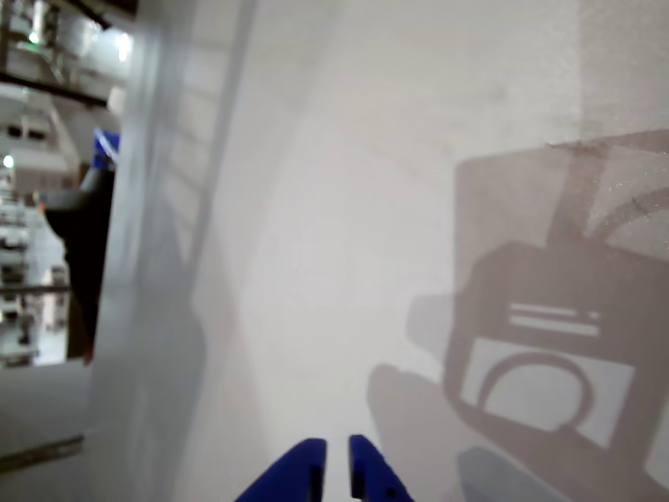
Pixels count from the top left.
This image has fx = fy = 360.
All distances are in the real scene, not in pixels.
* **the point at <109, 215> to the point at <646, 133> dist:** 53.8 cm.
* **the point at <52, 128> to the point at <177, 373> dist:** 159.2 cm.
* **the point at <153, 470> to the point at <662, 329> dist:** 33.7 cm.
